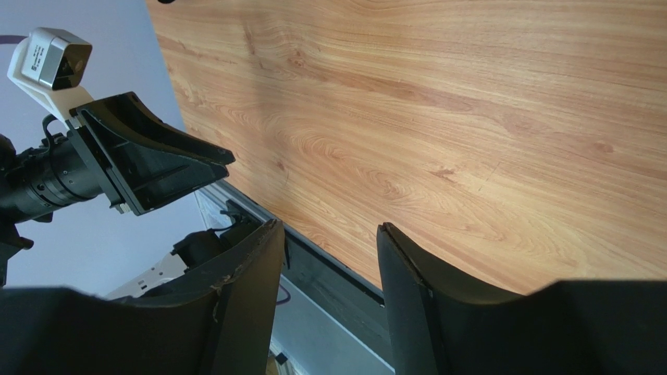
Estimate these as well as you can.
Point (99, 210) is how far from the camera, in cm?
Answer:
75.3 cm
How far does point (517, 29) lie from the point of view of this shot, in cm?
Answer:
20.2 cm
Quick check: how far is point (317, 309) from point (439, 334), in cm?
Answer:
58.1 cm
Find the depth of point (496, 294). Measure in cm.
Answer:
6.6 cm
What's the depth of point (222, 96) in this frame, in cm?
Answer:
53.2 cm
Would you say point (54, 242) sits under 100 cm away from the camera? Return a boolean.
Answer:
true
am i right that point (317, 309) is further from camera than point (439, 334)
Return a boolean.
Answer:
true
